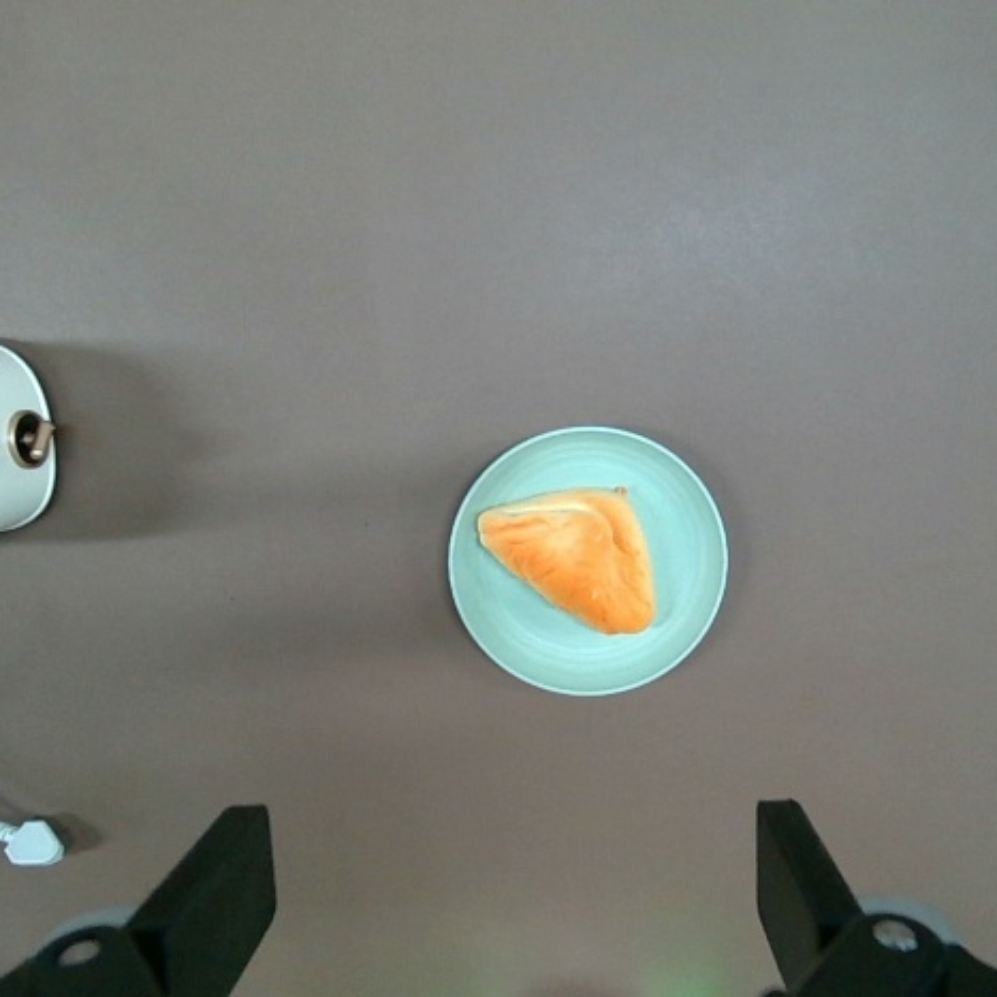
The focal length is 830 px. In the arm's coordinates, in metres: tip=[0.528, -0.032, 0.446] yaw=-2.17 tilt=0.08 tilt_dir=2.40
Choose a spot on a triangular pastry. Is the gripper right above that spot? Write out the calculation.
Triangular pastry: at (575, 560)
Spot straight below the gripper: (568, 461)
Gap right in the picture ≈ 0.004 m
Gap up in the picture ≈ -0.064 m
Picture right, in the arm's axes = (cos(yaw), sin(yaw)) = (cos(-2.17), sin(-2.17)) = (-0.564, -0.826)
Picture up, in the arm's axes = (-sin(yaw), cos(yaw)) = (0.826, -0.564)
Move = gap right × picture right + gap up × picture up = 0.004 × (-0.564, -0.826) + (-0.064) × (0.826, -0.564) = (-0.055, 0.033) m
New position = tip + move = (0.528, -0.032) + (-0.055, 0.033) = (0.473, 0.001) m
Distance to move = √((-0.055)² + 0.033²) = 0.064 m
Lined up (within 0.02 m)? 0.064 ≥ 0.02, so no
